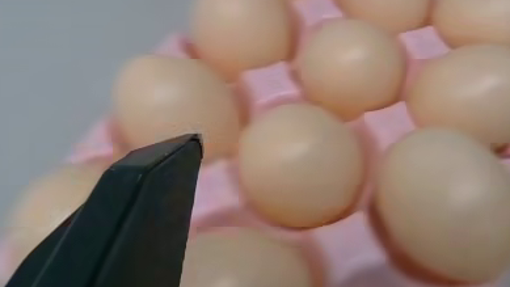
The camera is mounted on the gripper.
Let me know the depth of the egg at (300, 157). Round it.
Answer: 0.15 meters.
What does the egg at (300, 157) measure across? Round it.
Answer: 0.04 meters.
